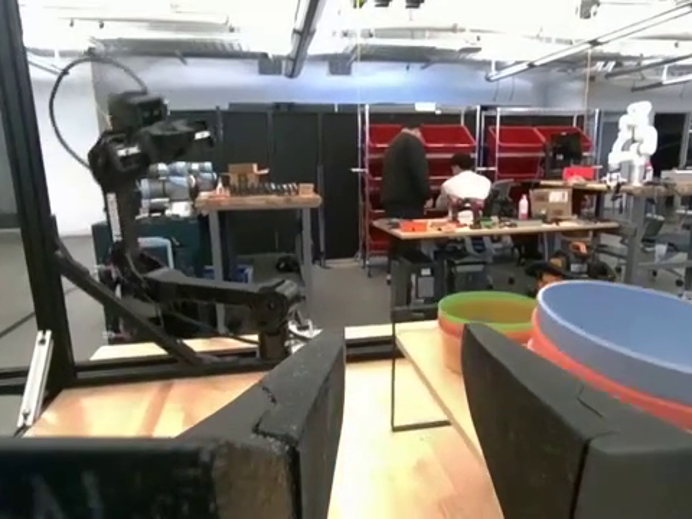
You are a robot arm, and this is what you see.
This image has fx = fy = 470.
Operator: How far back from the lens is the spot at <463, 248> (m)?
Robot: The camera is 3.482m from the spot at <463, 248>.
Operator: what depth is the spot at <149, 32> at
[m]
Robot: 4.951m.
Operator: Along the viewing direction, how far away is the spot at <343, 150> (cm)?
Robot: The depth is 485.6cm.
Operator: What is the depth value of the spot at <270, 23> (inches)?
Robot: I'd say 190.6in.
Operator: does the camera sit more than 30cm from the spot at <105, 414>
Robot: yes
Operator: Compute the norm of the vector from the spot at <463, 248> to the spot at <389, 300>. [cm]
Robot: approx 84.8cm
